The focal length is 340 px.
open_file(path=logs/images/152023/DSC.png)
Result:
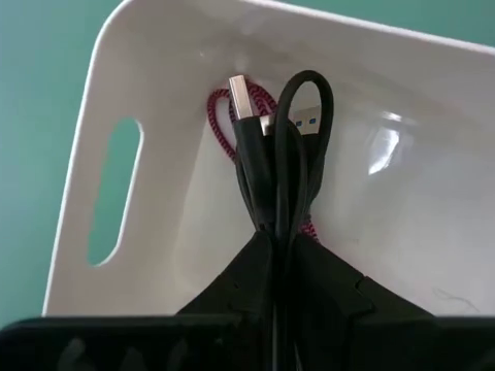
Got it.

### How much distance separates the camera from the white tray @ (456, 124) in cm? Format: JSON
{"answer_cm": 15.6}

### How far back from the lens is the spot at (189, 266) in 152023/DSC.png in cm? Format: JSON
{"answer_cm": 19.0}

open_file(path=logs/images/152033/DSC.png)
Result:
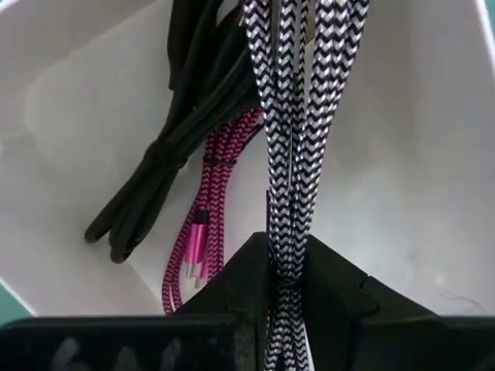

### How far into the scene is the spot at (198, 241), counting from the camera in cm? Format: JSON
{"answer_cm": 13.9}

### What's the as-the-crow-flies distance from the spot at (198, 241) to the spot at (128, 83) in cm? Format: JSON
{"answer_cm": 7.2}

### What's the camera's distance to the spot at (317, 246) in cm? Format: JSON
{"answer_cm": 9.2}

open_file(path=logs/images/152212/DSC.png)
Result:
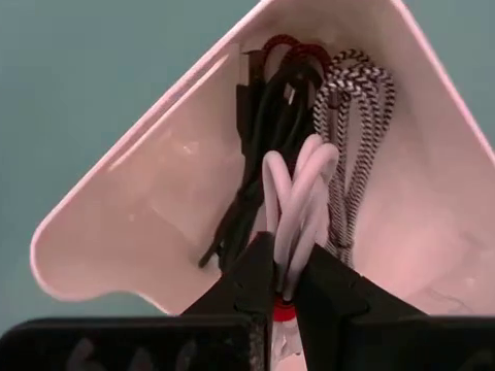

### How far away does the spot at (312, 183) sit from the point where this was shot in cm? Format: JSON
{"answer_cm": 8.8}

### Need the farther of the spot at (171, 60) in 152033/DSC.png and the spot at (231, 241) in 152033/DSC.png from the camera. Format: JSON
{"answer": "spot at (231, 241) in 152033/DSC.png"}

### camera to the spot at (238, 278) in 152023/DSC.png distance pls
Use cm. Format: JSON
{"answer_cm": 7.2}

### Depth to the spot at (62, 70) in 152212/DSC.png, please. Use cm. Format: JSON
{"answer_cm": 17.7}

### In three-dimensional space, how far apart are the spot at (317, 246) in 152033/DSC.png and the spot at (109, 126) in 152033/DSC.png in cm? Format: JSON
{"answer_cm": 10.2}

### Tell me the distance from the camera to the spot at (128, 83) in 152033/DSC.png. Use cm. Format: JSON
{"answer_cm": 13.9}

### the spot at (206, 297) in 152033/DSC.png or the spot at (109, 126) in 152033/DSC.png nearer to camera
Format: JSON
{"answer": "spot at (206, 297) in 152033/DSC.png"}

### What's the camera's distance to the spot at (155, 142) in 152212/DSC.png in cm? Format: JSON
{"answer_cm": 17.4}

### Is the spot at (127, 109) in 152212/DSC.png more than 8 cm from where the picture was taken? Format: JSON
{"answer": true}

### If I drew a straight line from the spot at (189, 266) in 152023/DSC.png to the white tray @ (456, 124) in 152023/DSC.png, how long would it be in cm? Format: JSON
{"answer_cm": 15.6}

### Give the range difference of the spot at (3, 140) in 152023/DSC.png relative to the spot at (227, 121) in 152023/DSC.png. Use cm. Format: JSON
{"answer_cm": 4.5}

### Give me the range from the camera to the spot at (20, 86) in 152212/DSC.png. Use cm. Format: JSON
{"answer_cm": 17.6}

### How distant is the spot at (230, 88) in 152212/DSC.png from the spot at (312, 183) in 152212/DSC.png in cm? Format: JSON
{"answer_cm": 9.8}

